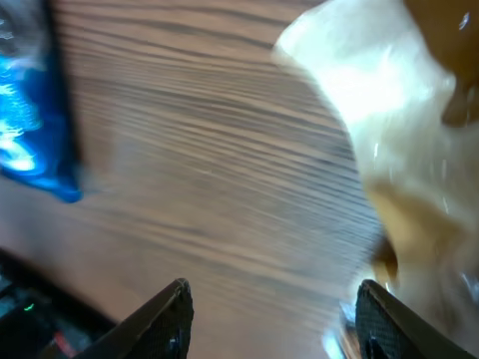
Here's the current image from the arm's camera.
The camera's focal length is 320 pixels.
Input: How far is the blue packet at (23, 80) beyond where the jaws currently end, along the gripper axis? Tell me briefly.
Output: 121 mm more.
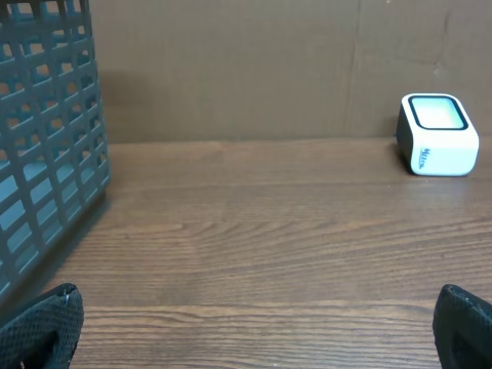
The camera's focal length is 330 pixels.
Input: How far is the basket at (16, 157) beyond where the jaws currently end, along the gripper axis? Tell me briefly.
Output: 168 mm more.
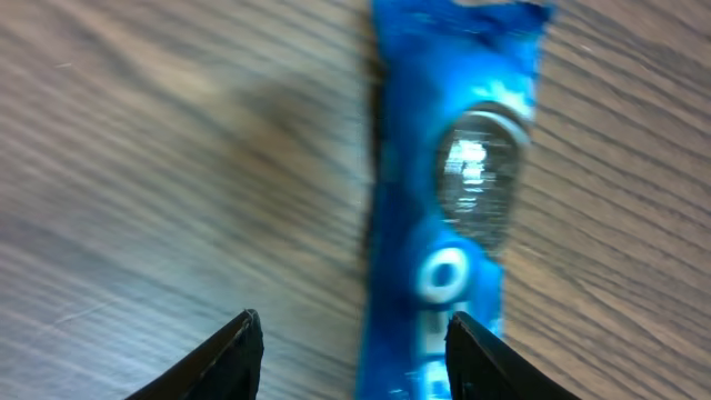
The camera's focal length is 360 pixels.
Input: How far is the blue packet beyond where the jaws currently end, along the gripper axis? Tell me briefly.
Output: 43 mm more.
